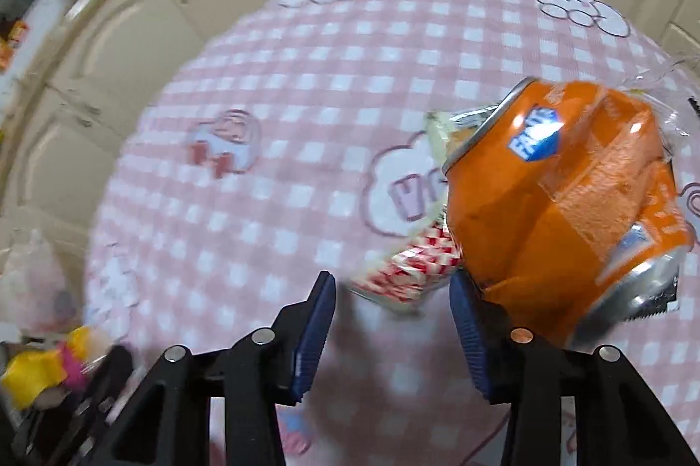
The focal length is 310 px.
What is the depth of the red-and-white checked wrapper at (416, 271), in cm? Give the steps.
Physical span ≈ 2.2 cm
Edge pixels: (399, 250), (430, 290)
Apparent span = √((430 - 399)² + (290 - 250)²) = 51 px
Depth = focal length · physical span / apparent span = 310 · 2.2 / 51 = 13.4 cm
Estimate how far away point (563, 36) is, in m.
0.156
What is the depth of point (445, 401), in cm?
11.0
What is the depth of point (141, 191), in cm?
17.3
